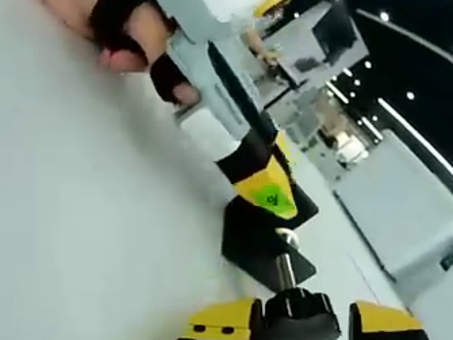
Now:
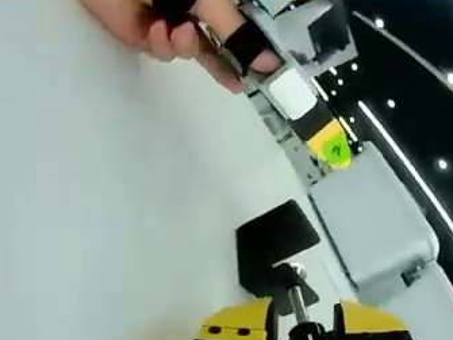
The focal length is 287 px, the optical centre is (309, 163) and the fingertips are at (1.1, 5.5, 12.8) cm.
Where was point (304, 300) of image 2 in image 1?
[295, 268]
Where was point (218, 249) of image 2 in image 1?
[206, 238]
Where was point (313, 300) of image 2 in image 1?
[309, 272]
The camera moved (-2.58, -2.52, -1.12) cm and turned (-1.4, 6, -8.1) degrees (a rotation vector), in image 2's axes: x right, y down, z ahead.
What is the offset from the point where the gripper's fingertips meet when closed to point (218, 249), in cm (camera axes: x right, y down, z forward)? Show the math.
Match in image 1: (206, 238)
Lens distortion: large, but it has little effect on this depth
With the camera's turn undone = (206, 238) rotated by (1.4, -6, 8.1) degrees = (162, 216)
Shift in x = 162 - 218 = -56 px
Pixels from centre = 162 - 309 = -147 px
Depth = (focal length × move right - pixels from centre × move ahead) / shift = (287 × (-2.58) - (-147) × (-1.12)) / (-56) = (-740.46 - 164.64) / (-56) = -905.1 / (-56) = 16.2 cm
Right of the camera ≈ -5.5 cm
Down from the camera ≈ 5.2 cm
Offset = (right, down, depth) - fingertips = (-5.5, 5.2, 16.2) - (1.1, 5.5, 12.8) = (-6.6, -0.3, 3.4) cm
Between the fingers? no
